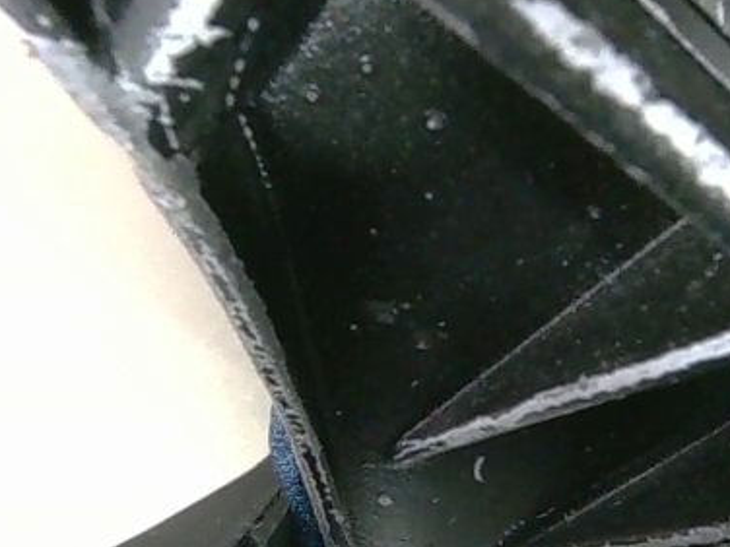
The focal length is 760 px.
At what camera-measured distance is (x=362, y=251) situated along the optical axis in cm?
5.9

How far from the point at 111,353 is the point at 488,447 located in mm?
102

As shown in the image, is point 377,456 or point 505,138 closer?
point 505,138

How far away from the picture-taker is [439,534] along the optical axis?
0.086 m

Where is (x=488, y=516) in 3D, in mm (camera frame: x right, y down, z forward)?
(14, 27, 82)

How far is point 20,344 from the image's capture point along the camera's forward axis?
0.155 metres

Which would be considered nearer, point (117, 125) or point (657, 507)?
point (117, 125)

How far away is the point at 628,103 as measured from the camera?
34mm

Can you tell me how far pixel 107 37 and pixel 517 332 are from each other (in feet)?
0.120

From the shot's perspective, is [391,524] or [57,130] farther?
[57,130]

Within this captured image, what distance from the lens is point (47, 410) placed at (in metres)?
0.159

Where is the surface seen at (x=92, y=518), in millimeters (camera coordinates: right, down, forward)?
(-58, 53, 165)

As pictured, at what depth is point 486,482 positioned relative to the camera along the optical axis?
0.077 metres

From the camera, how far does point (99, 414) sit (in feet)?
0.518

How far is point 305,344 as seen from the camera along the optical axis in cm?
6.7

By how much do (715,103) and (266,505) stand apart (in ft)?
0.250

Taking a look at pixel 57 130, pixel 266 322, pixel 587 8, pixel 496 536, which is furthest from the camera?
pixel 57 130

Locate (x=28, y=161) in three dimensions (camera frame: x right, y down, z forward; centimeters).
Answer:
(-6.0, -2.0, 14.5)

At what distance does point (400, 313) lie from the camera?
63 mm

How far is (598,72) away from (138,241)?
0.125 m

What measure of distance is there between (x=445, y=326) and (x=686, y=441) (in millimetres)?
25

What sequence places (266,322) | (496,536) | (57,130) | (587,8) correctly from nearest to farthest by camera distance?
1. (587,8)
2. (266,322)
3. (496,536)
4. (57,130)
